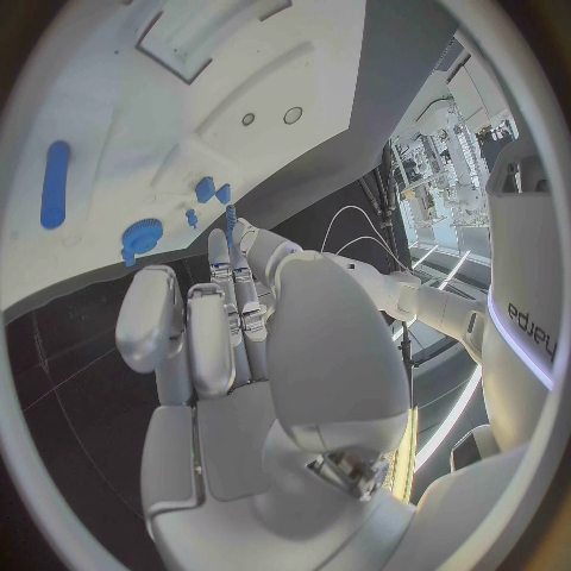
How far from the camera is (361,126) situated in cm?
20.2

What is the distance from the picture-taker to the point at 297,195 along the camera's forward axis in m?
0.444

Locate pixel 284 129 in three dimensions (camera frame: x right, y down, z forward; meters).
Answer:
(0.006, -0.143, 0.149)

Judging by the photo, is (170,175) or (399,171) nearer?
(170,175)

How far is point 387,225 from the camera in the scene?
0.572 meters

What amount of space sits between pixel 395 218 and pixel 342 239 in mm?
896

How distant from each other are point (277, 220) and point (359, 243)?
0.355 metres

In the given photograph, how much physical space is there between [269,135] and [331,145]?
152 mm

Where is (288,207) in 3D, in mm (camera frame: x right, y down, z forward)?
(31, -210, 517)

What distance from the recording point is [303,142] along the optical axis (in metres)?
0.195

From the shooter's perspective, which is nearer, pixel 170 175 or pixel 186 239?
pixel 170 175

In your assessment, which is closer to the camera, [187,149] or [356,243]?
[187,149]

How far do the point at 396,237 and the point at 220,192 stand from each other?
1.413 m

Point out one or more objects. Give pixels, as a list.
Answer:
- thin blue pin (230, 221)

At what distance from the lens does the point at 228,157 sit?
0.154 metres

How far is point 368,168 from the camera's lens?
45.9 centimetres

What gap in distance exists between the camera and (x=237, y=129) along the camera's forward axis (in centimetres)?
12.1

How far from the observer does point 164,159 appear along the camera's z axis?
0.348ft
